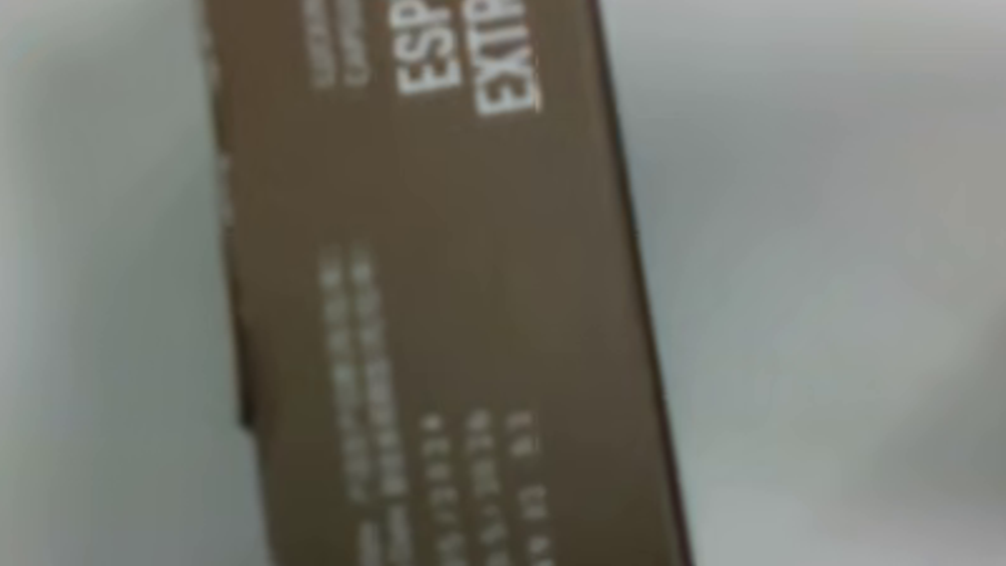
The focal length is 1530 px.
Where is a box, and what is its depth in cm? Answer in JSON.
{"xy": [464, 406], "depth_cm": 11.7}
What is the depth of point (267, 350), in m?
0.121
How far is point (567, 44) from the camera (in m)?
0.119
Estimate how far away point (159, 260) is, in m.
0.193
